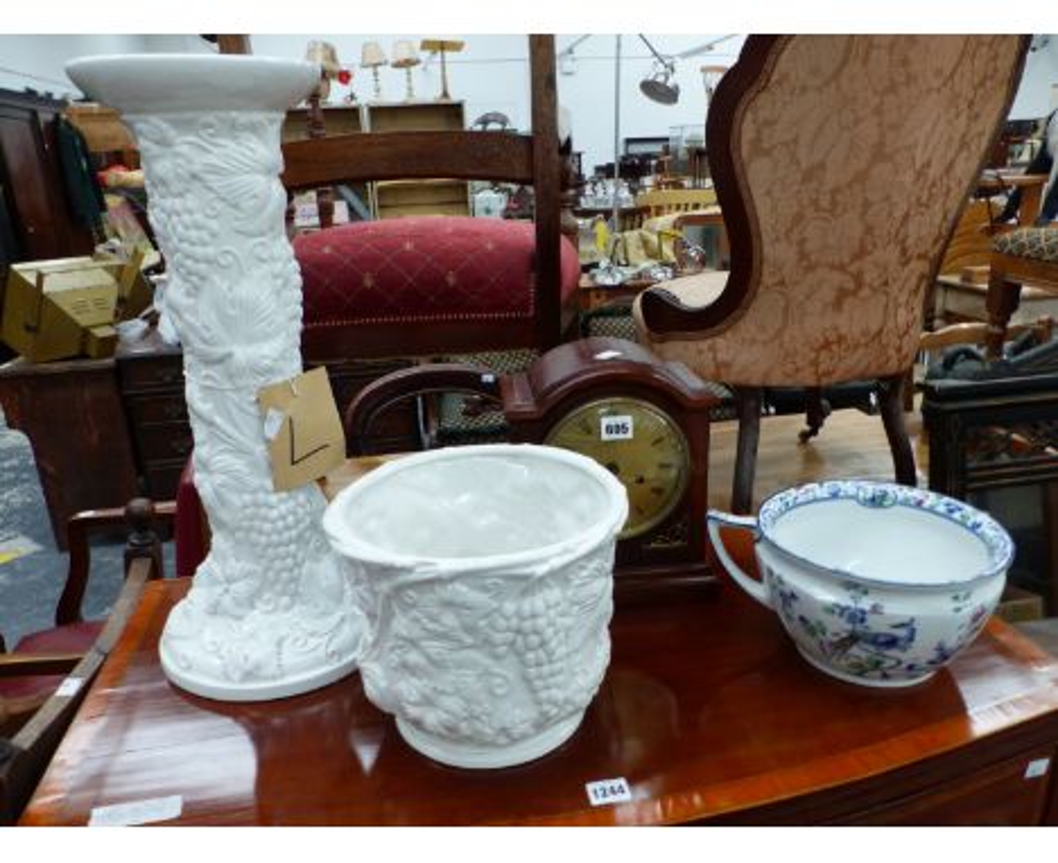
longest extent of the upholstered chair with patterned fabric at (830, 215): 0.82 m
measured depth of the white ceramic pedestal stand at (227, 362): 1.12 m
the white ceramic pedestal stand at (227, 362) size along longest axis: 0.64 m
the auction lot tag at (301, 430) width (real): 0.08 m
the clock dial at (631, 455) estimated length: 0.15 m
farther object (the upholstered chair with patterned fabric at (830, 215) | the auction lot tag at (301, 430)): the upholstered chair with patterned fabric
